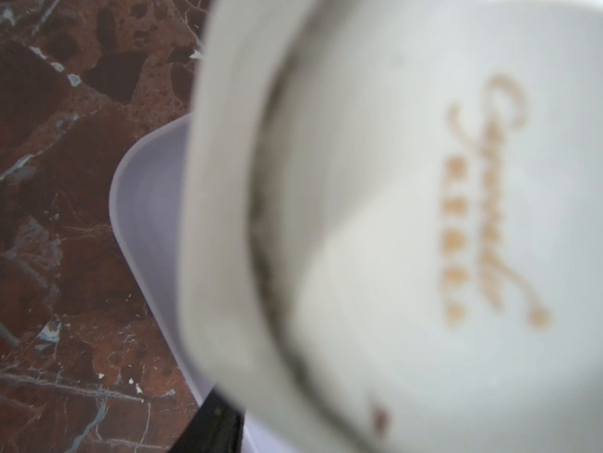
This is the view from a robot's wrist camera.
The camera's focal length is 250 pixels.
The distance between the lens and the point at (49, 339) is 127 millimeters.
The point at (10, 323) lies at roughly 125 millimeters from the camera.
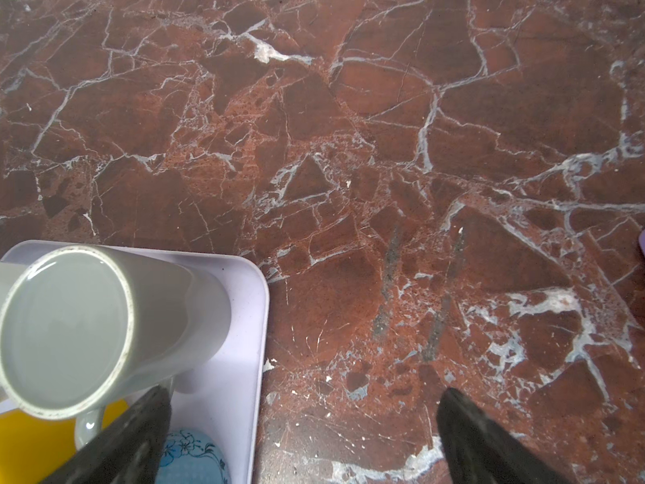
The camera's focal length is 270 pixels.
The distance between the lens and the point at (473, 165) is 253 millimeters.
The point at (167, 156) lies at roughly 267 millimeters from the camera.
